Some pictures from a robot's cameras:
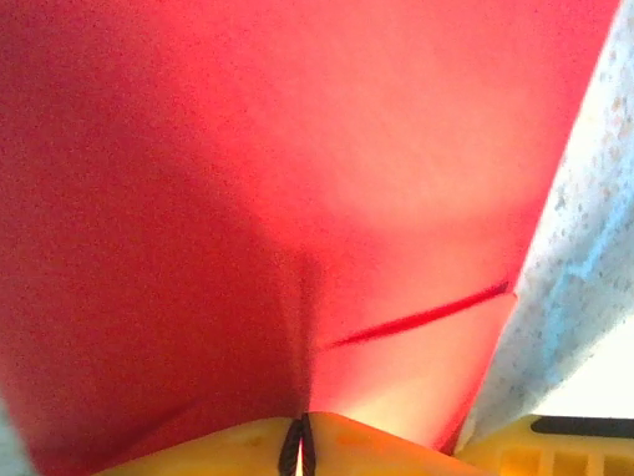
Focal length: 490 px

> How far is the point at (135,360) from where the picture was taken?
About 6.5 centimeters.
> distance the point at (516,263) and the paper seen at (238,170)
About 7.2 centimeters.
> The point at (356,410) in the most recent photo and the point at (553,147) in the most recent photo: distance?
About 6.6 centimeters.
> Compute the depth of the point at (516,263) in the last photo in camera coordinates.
About 10.9 centimeters.
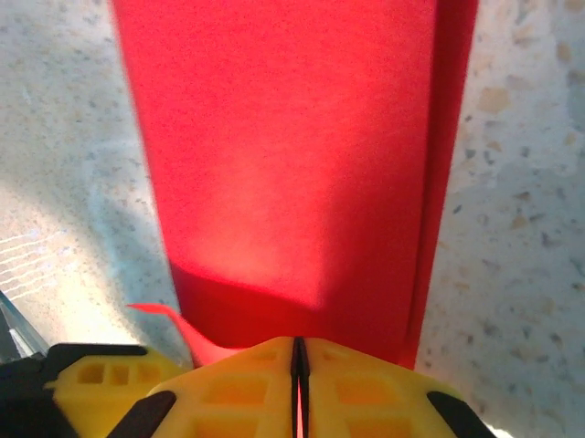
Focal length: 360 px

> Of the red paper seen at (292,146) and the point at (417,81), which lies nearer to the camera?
The point at (417,81).
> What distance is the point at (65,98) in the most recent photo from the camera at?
About 16.0 centimeters.
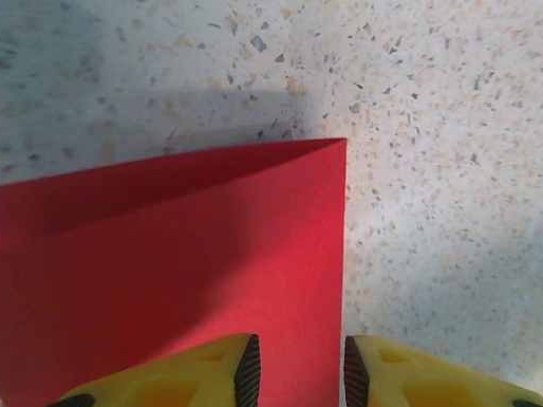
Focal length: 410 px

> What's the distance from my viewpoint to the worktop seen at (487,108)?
About 16.8 centimeters.
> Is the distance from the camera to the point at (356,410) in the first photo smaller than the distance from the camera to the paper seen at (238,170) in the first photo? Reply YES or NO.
NO.
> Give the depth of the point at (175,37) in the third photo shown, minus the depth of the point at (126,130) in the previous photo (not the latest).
-3.0 centimeters.
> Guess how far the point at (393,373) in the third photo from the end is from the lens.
About 9.9 centimeters.
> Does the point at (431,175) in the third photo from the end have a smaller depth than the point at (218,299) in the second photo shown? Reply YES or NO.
YES.
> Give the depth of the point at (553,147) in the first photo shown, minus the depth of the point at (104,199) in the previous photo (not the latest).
-7.0 centimeters.
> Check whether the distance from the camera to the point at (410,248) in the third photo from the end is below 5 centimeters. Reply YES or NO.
NO.
